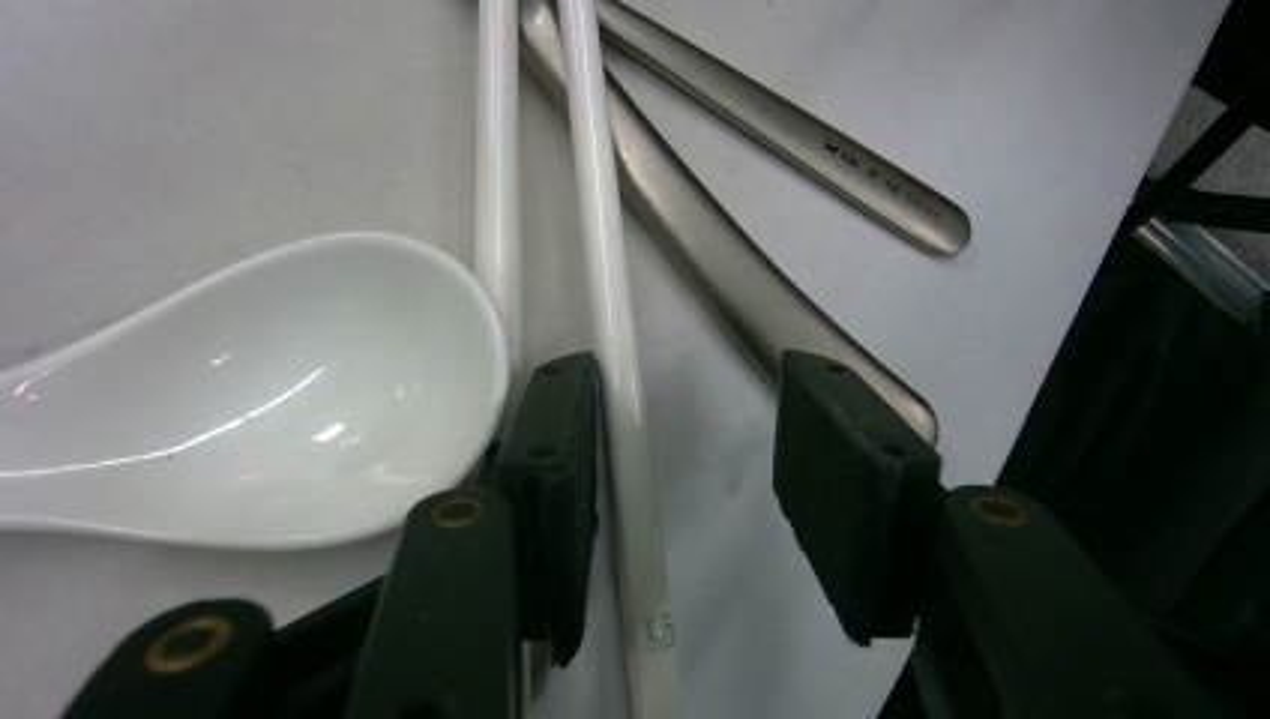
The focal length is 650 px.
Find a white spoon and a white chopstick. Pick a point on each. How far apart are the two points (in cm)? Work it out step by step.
White spoon: at (250, 423), depth ≈ 8.3 cm
White chopstick: at (636, 525), depth ≈ 9.9 cm
Offset across the image ≈ 5.2 cm
Depth offset = 9.9 − 8.3 = 1.6 cm
Distance = √(offset across the image² + depth offset²) = √(5.2² + 1.6²) = 5.4 cm
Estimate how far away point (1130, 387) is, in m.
0.202
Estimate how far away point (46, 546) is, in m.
0.090
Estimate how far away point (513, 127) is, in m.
0.113
